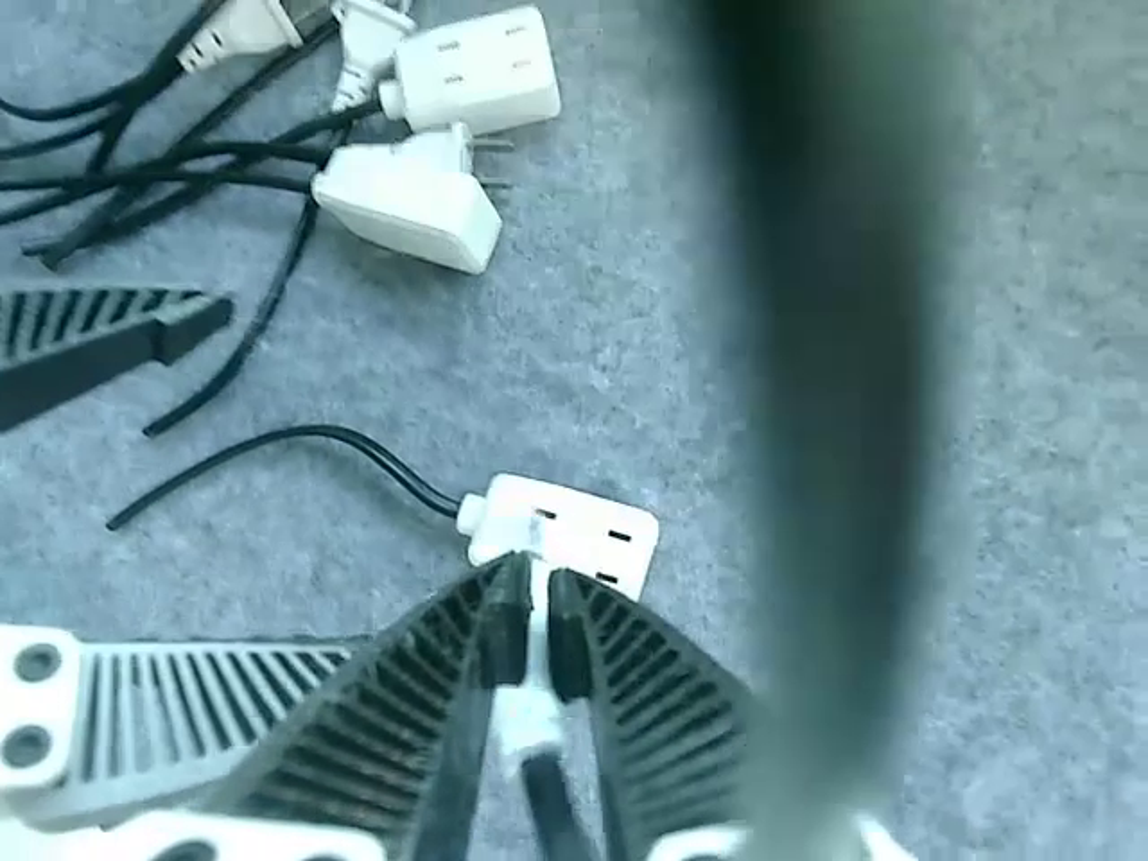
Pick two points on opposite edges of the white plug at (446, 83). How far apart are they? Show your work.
Real size: about 5.5 cm
Endpoints: (381, 99), (550, 59)
Apparent size = sqrt((550 - 381)^2 + (99 - 59)^2) = 174 px
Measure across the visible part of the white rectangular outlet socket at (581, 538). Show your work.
Real size: about 5.6 cm
Endpoints: (466, 513), (652, 554)
Apparent size = sqrt((652 - 466)^2 + (554 - 513)^2) = 190 px
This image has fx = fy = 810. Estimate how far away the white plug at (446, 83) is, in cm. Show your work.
Depth = focal length * real size / apparent size = 810 * 5.5 / 174 = 25.6 cm
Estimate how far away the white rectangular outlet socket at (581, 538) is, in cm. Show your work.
Depth = focal length * real size / apparent size = 810 * 5.6 / 190 = 23.9 cm
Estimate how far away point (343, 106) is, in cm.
26.5
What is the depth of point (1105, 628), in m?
0.22
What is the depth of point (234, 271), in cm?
26.5
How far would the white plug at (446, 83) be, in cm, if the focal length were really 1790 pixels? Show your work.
Depth = focal length * real size / apparent size = 1790 * 5.5 / 174 = 56.6 cm
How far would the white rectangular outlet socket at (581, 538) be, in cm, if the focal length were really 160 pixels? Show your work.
Depth = focal length * real size / apparent size = 160 * 5.6 / 190 = 4.7 cm
